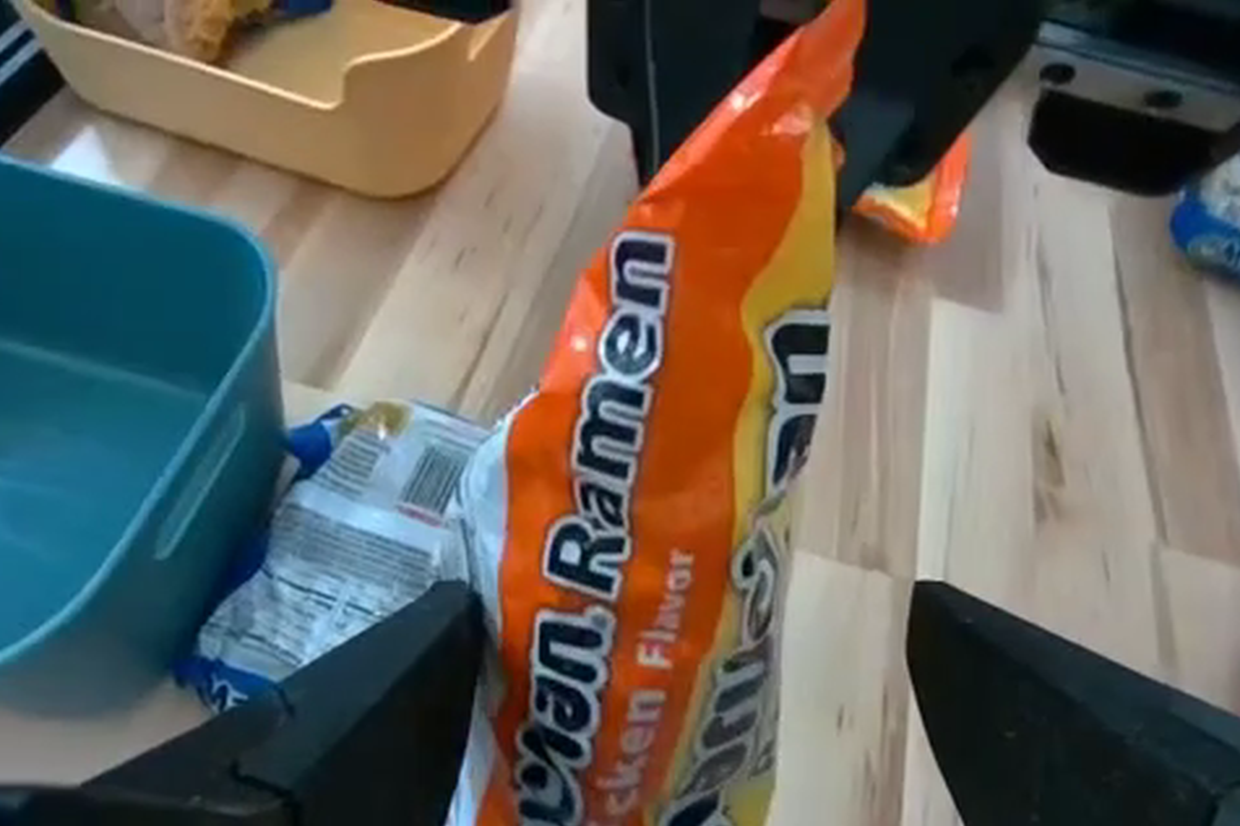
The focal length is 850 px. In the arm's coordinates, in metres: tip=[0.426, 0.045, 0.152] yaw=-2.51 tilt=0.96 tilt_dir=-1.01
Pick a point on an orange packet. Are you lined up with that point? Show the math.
Orange packet: at (662, 493)
Where the gripper would land if lowered vertically: (706, 620)
Error right in the image ≈ -0.009 m
Error up in the image ≈ 0.001 m
Image right, in the arm's axes = (cos(yaw), sin(yaw)) = (cos(-2.51), sin(-2.51)) = (-0.807, -0.590)
Image up, in the arm's axes = (-sin(yaw), cos(yaw)) = (0.590, -0.807)
Move = error right × image right + error up × image up = -0.009 × (-0.807, -0.590) + 0.001 × (0.590, -0.807) = (0.008, 0.005) m
Target = tip + move = (0.426, 0.045) + (0.008, 0.005) = (0.434, 0.050) m
Length of the move = √(0.008² + 0.005²) = 0.009 m
Lined up (within 0.02 m)? 0.009 < 0.02, so yes
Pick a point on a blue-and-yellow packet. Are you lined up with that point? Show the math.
Blue-and-yellow packet: at (352, 519)
Where the gripper would land if lowered vertically: (706, 620)
Error right in the image ≈ -0.082 m
Error up in the image ≈ 0.085 m
Image right, in the arm's axes = (cos(yaw), sin(yaw)) = (cos(-2.51), sin(-2.51)) = (-0.807, -0.590)
Image up, in the arm's axes = (-sin(yaw), cos(yaw)) = (0.590, -0.807)
Move = error right × image right + error up × image up = -0.082 × (-0.807, -0.590) + 0.085 × (0.590, -0.807) = (0.116, -0.020) m
Target = tip + move = (0.426, 0.045) + (0.116, -0.020) = (0.542, 0.025) m
Length of the move = √(0.116² + (-0.020)²) = 0.118 m
Lined up (within 0.02 m)? 0.118 ≥ 0.02, so no
